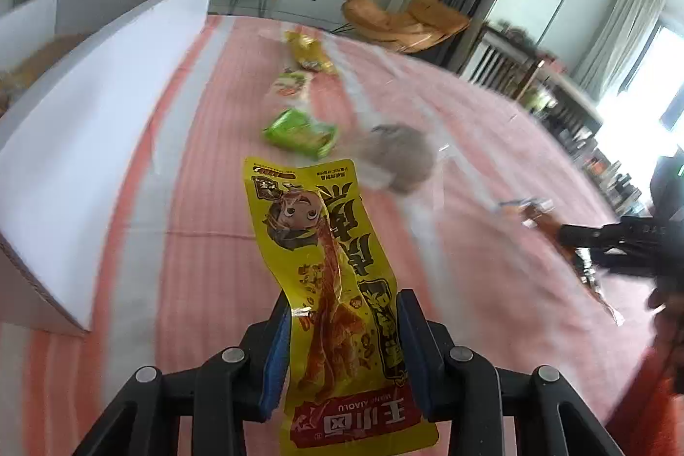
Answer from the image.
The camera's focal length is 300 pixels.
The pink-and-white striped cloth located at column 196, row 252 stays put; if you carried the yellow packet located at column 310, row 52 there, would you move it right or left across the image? left
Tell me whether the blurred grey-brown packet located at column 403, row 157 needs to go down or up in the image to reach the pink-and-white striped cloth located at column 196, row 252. down
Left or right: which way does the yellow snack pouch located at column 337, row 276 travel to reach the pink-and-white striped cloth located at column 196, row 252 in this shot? left
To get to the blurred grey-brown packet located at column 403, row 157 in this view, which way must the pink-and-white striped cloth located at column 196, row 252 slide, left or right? right
